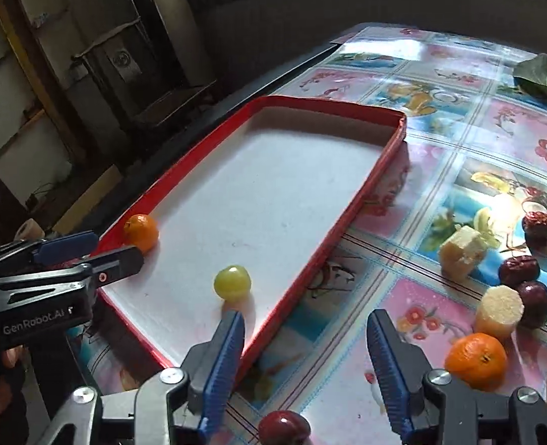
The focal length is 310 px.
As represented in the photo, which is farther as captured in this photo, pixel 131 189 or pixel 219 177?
pixel 131 189

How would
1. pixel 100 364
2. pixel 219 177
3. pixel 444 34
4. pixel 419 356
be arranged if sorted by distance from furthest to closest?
1. pixel 444 34
2. pixel 219 177
3. pixel 100 364
4. pixel 419 356

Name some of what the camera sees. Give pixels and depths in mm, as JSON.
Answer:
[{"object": "green grape", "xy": [231, 282], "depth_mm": 205}, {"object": "dark red fruit", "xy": [283, 433], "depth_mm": 130}, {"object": "orange", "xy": [140, 232], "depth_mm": 272}, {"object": "red-rimmed white tray", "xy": [322, 256], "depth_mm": 204}]

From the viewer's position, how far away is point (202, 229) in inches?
11.08

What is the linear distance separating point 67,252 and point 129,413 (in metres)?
0.17

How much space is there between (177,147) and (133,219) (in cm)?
17.1

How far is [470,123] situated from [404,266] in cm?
20.7

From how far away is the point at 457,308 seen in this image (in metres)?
0.17

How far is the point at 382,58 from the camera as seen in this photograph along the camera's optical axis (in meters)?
0.46

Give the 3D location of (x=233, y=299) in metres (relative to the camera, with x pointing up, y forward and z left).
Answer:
(-0.053, 0.207, 0.028)

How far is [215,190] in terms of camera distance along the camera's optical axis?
0.32 meters

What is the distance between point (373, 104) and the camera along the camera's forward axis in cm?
35.6

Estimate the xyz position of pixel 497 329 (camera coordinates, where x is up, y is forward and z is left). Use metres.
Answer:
(-0.057, 0.127, -0.119)

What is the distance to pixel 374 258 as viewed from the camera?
211 millimetres

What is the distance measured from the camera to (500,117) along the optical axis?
274 millimetres

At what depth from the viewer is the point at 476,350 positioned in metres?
0.12

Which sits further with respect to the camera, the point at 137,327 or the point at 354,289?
the point at 137,327

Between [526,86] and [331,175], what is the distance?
0.35 meters
